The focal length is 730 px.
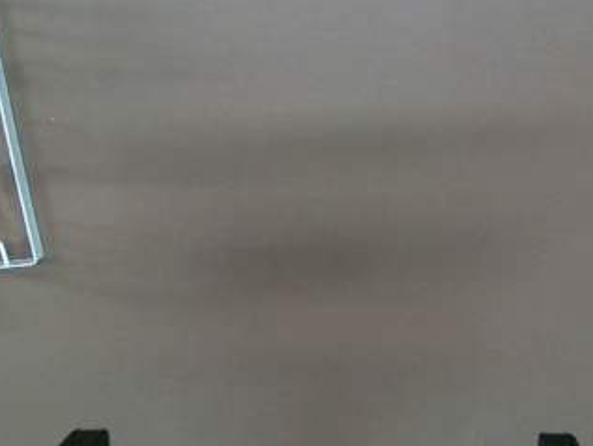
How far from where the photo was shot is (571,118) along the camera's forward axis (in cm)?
54.8

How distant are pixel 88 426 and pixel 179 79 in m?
0.331

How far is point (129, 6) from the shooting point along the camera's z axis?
55.4cm

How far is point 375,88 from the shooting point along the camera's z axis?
55.6 centimetres

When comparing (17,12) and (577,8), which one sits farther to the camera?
(17,12)

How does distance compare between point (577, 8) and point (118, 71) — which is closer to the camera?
point (577, 8)

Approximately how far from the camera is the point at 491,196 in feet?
1.890

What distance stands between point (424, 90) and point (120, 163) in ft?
0.821

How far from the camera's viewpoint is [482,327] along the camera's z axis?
61.6cm

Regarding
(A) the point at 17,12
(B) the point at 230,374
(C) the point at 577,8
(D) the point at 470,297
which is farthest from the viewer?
(B) the point at 230,374

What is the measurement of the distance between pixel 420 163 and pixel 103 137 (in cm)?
25.4

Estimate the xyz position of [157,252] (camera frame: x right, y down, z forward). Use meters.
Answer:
(-0.114, 0.024, 0.621)

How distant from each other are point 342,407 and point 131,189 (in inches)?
10.41

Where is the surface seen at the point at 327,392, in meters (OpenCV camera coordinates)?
(0.029, 0.149, 0.652)

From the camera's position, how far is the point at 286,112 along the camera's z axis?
1.868ft

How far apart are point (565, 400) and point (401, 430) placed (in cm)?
14.9

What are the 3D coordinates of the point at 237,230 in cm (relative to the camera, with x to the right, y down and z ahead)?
(-4.7, 0.5, 60.7)

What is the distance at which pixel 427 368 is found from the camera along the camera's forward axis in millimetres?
634

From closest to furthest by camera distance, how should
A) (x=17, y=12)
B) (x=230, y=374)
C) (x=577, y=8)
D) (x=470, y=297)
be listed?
(x=577, y=8), (x=17, y=12), (x=470, y=297), (x=230, y=374)

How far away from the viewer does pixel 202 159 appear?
590mm

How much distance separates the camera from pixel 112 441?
2.263ft

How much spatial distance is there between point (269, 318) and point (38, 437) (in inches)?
9.72

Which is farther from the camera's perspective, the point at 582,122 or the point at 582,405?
the point at 582,405
